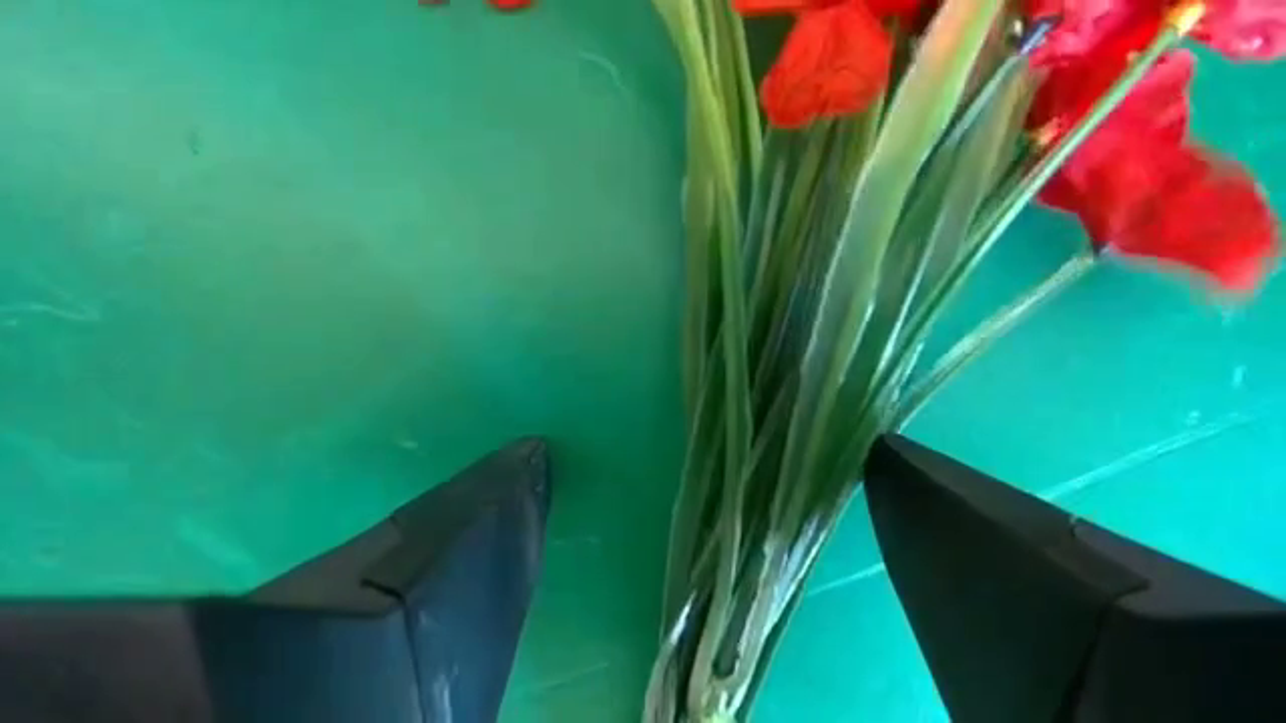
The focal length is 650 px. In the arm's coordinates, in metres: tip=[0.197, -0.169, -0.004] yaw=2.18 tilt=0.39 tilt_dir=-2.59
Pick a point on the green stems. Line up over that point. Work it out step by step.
Green stems: at (774, 462)
Where the gripper would land: (705, 470)
Error right in the image ≈ 0.010 m
Error up in the image ≈ 0.003 m
Image right, in the arm's axes = (cos(yaw), sin(yaw)) = (cos(2.18), sin(2.18)) = (-0.572, 0.820)
Image up, in the arm's axes = (-sin(yaw), cos(yaw)) = (-0.820, -0.572)
Move = error right × image right + error up × image up = 0.010 × (-0.572, 0.820) + 0.003 × (-0.820, -0.572) = (-0.008, 0.006) m
Goal = tip + move = (0.197, -0.169) + (-0.008, 0.006) = (0.189, -0.163) m
Distance to move = √((-0.008)² + 0.006²) = 0.010 m
Already lined up (within 0.02 m)? 0.010 < 0.02, so yes
